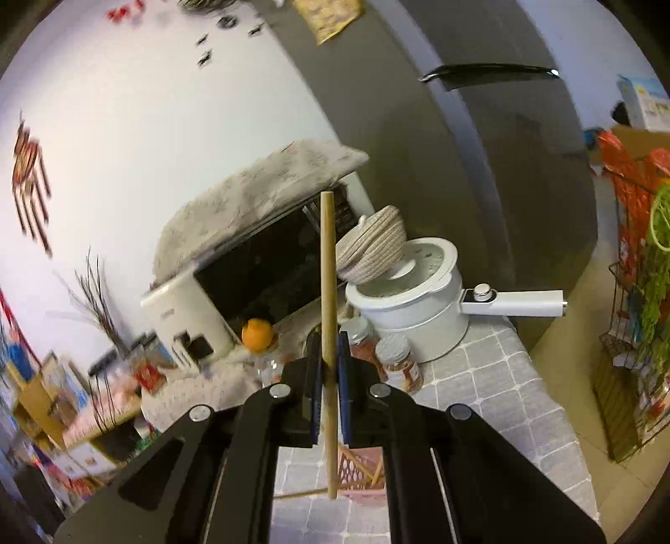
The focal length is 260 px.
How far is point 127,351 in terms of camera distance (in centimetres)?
79.5

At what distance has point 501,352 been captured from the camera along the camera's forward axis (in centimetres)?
39.5

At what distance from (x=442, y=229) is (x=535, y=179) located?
11.94 inches

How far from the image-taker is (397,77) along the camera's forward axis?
43.2 cm

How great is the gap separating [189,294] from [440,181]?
29.45 inches

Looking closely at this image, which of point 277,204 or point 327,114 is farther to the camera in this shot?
point 327,114

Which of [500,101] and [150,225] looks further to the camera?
[150,225]

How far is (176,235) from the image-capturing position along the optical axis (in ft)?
1.740

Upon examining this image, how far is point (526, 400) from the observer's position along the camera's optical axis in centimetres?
28.6

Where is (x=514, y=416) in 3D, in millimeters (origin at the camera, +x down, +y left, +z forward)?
(217, -287, 281)

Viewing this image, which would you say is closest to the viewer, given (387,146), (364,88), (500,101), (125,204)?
(500,101)

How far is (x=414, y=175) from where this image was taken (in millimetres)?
635

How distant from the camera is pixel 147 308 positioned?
2.076 feet

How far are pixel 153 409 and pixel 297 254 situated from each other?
0.737 m

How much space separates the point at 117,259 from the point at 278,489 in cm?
99.9

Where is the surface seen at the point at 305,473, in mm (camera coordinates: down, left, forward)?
(365, 45, 373)

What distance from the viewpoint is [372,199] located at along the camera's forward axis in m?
0.970

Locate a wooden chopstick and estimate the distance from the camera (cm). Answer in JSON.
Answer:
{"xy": [328, 293], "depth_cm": 10.7}
